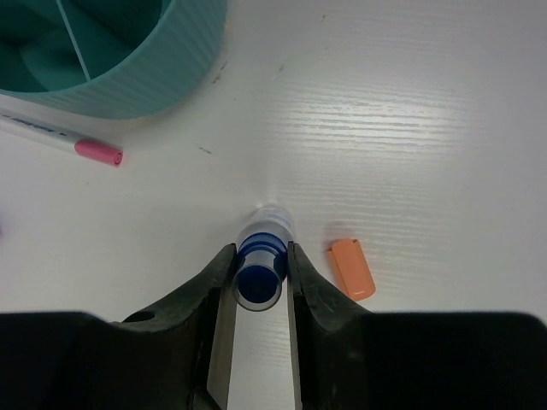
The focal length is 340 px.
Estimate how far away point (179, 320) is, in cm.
6.9
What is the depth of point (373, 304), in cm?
24.0
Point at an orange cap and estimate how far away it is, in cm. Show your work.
Position in the image: (346, 256)
Endpoints: (340, 240), (361, 299)
Size in the image = √((361 - 340)² + (299 - 240)²) = 63 px
Real size ≈ 4.2 cm
Depth = focal length × real size / size in the image = 340 × 4.2 / 63 = 22.7 cm
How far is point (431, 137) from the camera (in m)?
0.228
